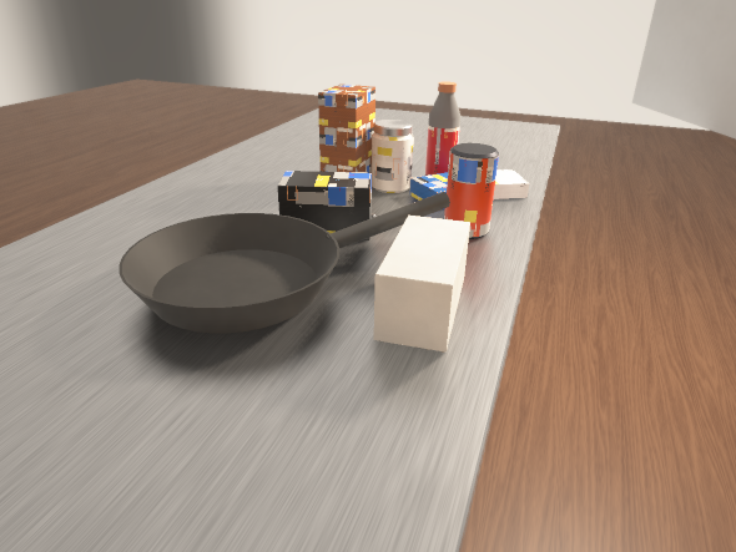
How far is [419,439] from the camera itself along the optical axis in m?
0.433

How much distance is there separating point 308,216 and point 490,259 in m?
0.252

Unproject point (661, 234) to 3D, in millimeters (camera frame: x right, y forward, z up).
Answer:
(1383, 2557, 194)

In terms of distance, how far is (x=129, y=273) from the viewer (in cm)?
59.3

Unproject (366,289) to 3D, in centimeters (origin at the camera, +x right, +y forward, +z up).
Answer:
(-0.2, 64.1, -1.6)

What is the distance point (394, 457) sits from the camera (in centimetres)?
41.6

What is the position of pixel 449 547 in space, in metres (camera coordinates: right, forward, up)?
(0.052, 0.351, -0.174)

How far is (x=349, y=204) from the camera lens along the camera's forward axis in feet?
2.423

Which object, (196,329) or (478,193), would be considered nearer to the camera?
(196,329)

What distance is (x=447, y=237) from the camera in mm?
592

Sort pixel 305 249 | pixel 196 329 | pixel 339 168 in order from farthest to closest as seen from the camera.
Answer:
1. pixel 339 168
2. pixel 305 249
3. pixel 196 329

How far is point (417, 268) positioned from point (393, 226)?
177 millimetres

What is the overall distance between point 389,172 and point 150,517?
663mm

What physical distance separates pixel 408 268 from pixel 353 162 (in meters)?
0.411

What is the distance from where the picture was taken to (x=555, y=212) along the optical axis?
2.788 meters

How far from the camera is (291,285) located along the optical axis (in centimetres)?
63.8

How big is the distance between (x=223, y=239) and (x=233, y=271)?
0.223 ft

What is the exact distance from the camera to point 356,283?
654 mm

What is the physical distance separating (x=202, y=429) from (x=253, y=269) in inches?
10.50

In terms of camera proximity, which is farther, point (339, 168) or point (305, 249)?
point (339, 168)

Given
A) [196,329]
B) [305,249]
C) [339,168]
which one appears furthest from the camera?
[339,168]

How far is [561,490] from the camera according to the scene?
125.5 centimetres
